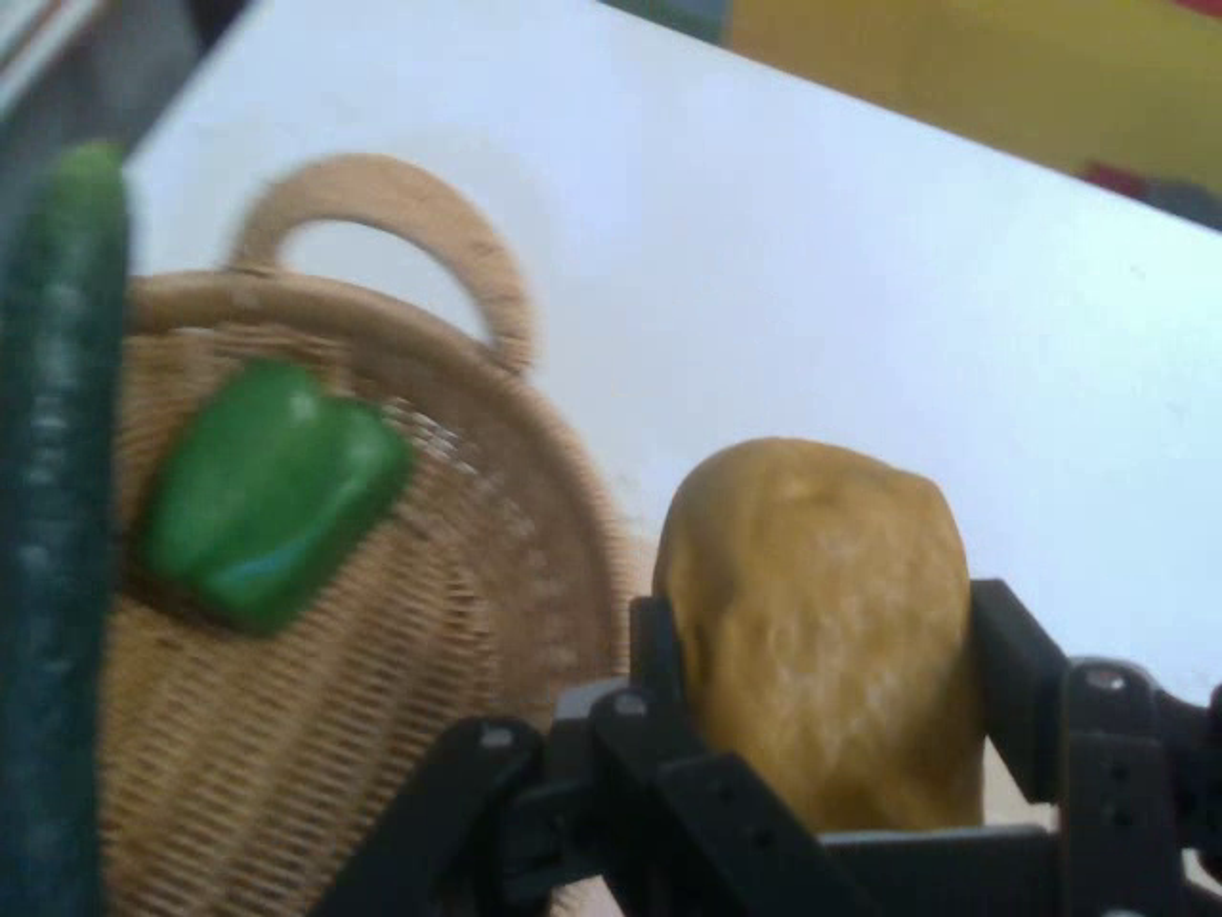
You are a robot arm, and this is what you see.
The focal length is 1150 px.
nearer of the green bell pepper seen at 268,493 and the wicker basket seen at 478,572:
green bell pepper
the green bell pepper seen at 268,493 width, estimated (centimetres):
8
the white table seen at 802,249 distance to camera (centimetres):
50
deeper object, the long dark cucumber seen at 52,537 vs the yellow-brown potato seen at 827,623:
long dark cucumber
